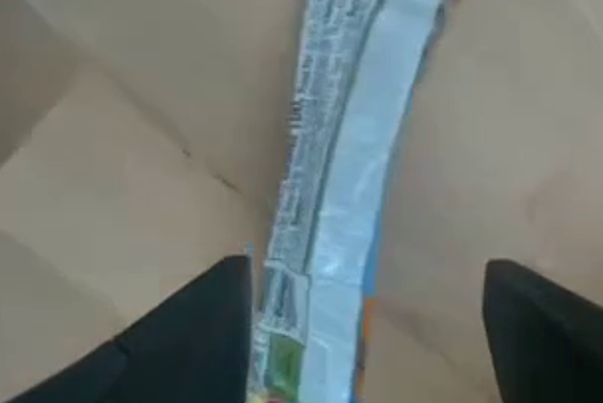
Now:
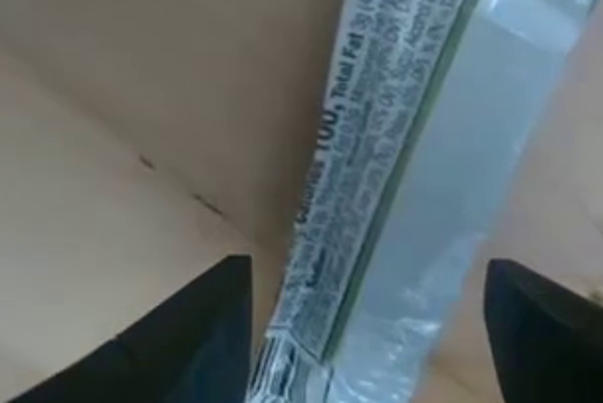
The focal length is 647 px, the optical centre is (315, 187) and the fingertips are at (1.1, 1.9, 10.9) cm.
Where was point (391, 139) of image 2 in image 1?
[334, 111]
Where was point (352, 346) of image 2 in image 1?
[319, 256]
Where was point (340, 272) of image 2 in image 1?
[308, 211]
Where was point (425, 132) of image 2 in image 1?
[349, 105]
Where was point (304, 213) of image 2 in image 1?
[287, 173]
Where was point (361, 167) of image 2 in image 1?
[317, 134]
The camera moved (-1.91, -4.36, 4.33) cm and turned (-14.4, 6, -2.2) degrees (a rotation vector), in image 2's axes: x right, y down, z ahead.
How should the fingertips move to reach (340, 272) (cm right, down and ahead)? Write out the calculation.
Same point in image 1: (308, 211)
Lens distortion: small
Without the rotation = (308, 211) rotated by (14.4, -6, 2.2) degrees = (241, 44)
Shift in y = 44 - 272 = -228 px
Pixels from centre = 44 - 187 = -143 px
Depth = (focal length × move down - pixels from centre × move ahead) / shift = (647 × (-4.36) - (-143) × 4.33) / (-228) = (-2820.92 - (-619.19)) / (-228) = -2201.73 / (-228) = 9.7 cm
Right of the camera = (x - centre x) × depth / focal length = (340 - 315) × 9.7 / 647 = 0.4 cm
Down from the camera = (y - centre y) × depth / focal length = (272 - 187) × 9.7 / 647 = 1.3 cm
From the fingertips = (right, down, depth) - fingertips = (0.4, 1.3, 9.7) - (1.1, 1.9, 10.9) = (-0.7, -0.6, -1.2) cm
Between the fingers? yes
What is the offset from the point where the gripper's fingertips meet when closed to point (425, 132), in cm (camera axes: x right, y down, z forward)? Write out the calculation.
Same point in image 1: (349, 105)
Lens distortion: small
Without the rotation = (349, 105) rotated by (14.4, -6, 2.2) degrees = (287, -69)
Shift in y = -69 - 132 = -201 px
Pixels from centre = -69 - 187 = -256 px
Depth = (focal length × move down - pixels from centre × move ahead) / shift = (647 × (-4.36) - (-256) × 4.33) / (-201) = (-2820.92 - (-1108.48)) / (-201) = -1712.44 / (-201) = 8.5 cm
Right of the camera = (x - centre x) × depth / focal length = (425 - 315) × 8.5 / 647 = 1.4 cm
Down from the camera = (y - centre y) × depth / focal length = (132 - 187) × 8.5 / 647 = -0.7 cm
From the fingertips = (right, down, depth) - fingertips = (1.4, -0.7, 8.5) - (1.1, 1.9, 10.9) = (0.3, -2.6, -2.4) cm
Between the fingers? no
